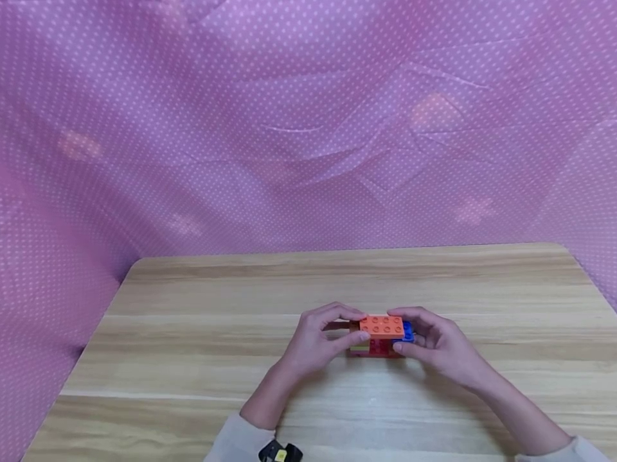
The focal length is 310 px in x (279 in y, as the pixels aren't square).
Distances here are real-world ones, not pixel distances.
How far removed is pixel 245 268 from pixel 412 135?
1.559ft

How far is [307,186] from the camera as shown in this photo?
603mm

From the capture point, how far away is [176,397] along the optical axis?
0.545 metres

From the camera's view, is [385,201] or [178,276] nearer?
[385,201]

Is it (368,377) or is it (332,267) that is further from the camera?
(332,267)

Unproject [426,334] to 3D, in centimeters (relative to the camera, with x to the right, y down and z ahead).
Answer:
(18.7, 18.1, 49.4)

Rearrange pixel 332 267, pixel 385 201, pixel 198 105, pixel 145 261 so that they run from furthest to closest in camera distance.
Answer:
pixel 145 261, pixel 332 267, pixel 385 201, pixel 198 105

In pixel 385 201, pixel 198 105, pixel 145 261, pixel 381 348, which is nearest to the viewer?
pixel 198 105

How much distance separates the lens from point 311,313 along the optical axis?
46.9cm

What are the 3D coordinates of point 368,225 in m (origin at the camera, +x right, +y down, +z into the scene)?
(0.131, -0.012, 0.686)

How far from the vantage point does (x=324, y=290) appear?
67.1 cm

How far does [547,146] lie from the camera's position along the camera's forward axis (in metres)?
0.520

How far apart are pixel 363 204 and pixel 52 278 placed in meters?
0.599

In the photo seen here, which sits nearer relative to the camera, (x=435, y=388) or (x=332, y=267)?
(x=435, y=388)

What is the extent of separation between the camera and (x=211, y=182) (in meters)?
0.596

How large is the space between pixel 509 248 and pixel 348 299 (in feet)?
1.252

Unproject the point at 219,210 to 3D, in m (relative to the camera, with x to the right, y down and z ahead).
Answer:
(-0.189, -0.049, 0.649)

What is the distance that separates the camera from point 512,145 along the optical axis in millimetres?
524

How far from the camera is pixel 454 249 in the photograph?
2.342 ft

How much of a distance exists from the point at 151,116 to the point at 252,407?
20.21 inches

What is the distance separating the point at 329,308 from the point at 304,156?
0.284 m

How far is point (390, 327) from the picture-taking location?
1.528ft

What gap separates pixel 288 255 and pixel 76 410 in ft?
1.698
